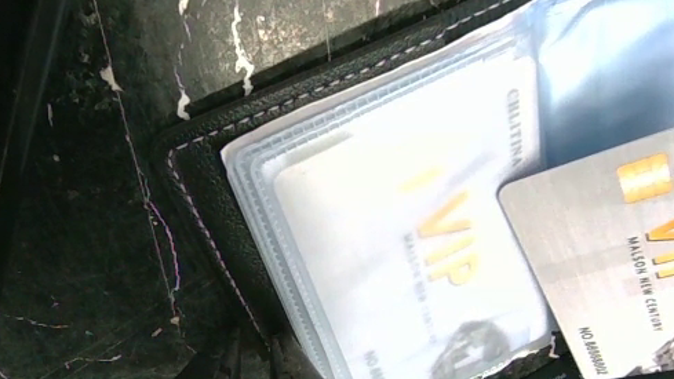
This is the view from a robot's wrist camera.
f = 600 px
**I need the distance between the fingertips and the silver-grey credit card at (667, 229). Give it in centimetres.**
About 9.6 cm

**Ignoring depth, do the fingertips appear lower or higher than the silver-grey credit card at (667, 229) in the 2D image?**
Lower

